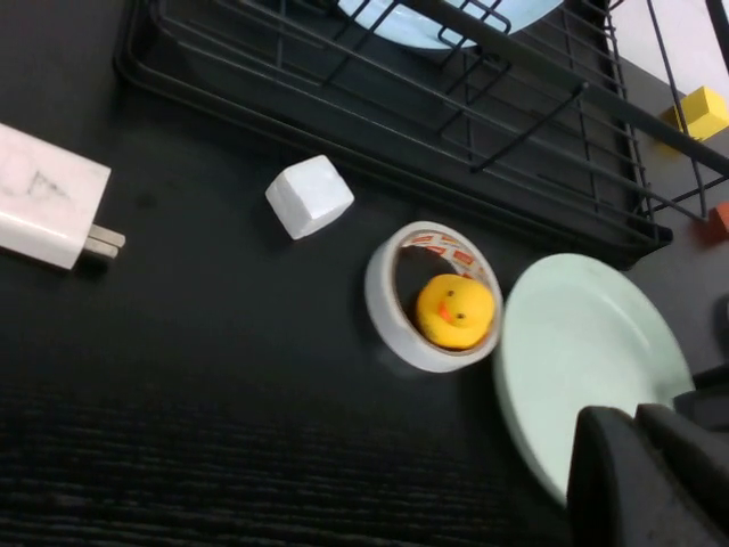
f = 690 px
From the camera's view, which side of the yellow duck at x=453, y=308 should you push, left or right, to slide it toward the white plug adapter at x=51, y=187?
Right.
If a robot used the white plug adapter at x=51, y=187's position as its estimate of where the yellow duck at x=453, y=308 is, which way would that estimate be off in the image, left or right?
Left.
